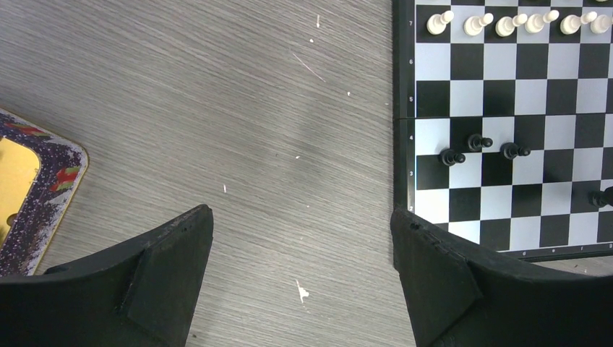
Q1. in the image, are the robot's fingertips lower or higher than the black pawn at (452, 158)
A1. In the image, the robot's fingertips appear lower than the black pawn at (452, 158).

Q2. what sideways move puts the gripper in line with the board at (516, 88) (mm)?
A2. The TCP must translate sideways to align with the board at (516, 88), by 192 mm to the right.

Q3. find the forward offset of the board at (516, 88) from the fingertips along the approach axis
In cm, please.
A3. Depth-wise, along the approach, the board at (516, 88) lies in front of the fingers by 15.7 cm.

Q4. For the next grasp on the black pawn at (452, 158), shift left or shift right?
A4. The black pawn at (452, 158) lies to the gripper's right.

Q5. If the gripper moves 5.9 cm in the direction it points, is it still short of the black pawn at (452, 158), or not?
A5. Yes.

